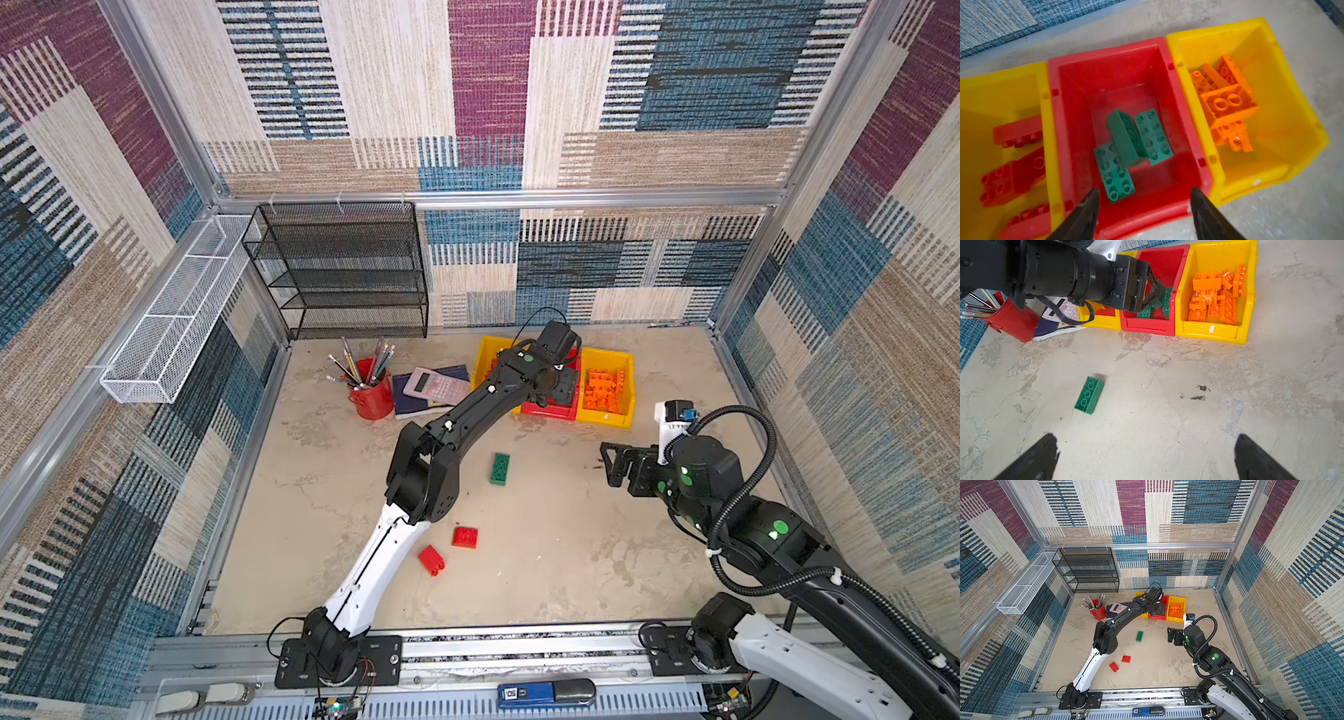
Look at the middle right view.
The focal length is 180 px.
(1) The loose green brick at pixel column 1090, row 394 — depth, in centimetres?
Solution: ~35.9 centimetres
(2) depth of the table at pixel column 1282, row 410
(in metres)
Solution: ~0.277 metres
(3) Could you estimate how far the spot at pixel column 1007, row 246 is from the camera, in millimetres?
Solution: ~136 millimetres
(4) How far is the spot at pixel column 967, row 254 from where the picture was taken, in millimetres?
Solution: ~117 millimetres
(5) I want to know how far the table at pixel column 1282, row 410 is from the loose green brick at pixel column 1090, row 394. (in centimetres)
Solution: ~32.2 centimetres
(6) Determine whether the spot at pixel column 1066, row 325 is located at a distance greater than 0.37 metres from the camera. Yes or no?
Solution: yes
